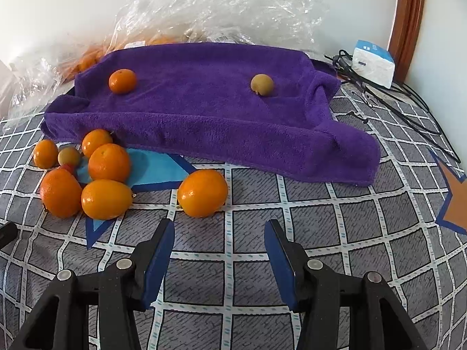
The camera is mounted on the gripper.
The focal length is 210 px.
To pick up the lone round orange fruit, how wide is it across? -> 0.036 meters
Estimate depth: the lone round orange fruit. -> 0.136 meters
